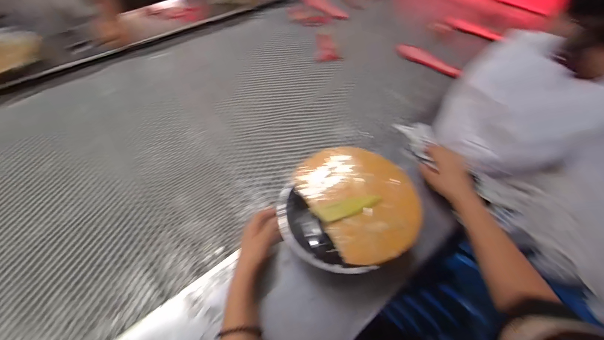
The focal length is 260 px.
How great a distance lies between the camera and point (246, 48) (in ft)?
2.88

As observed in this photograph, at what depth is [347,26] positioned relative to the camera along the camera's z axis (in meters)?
0.89

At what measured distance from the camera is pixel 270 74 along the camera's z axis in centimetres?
83.6

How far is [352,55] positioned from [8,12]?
4.074 feet

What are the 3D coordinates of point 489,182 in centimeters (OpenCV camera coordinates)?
(40.1, 2.7, 55.0)

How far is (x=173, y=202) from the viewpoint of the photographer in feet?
1.88

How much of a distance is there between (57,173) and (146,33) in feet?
2.08

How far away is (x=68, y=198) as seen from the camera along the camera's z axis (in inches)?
22.87

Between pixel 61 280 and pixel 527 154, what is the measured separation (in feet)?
3.06

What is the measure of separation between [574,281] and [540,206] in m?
0.13

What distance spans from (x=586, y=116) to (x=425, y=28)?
2.327 ft

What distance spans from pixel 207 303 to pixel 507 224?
579mm

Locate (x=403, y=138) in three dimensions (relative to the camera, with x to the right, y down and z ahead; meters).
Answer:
(0.256, -0.081, 0.653)

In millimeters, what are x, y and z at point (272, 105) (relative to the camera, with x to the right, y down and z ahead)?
(-87, -192, 767)

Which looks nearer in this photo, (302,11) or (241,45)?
(241,45)

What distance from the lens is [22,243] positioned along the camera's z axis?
525 mm

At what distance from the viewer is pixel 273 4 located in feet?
3.78

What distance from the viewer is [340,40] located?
2.828 feet

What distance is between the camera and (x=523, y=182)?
52.9 centimetres

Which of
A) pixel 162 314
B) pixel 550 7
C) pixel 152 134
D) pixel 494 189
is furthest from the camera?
pixel 550 7

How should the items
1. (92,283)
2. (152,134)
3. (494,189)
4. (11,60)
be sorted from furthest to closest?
(11,60), (152,134), (494,189), (92,283)

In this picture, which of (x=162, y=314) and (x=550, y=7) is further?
(x=550, y=7)

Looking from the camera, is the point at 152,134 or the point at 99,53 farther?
the point at 99,53
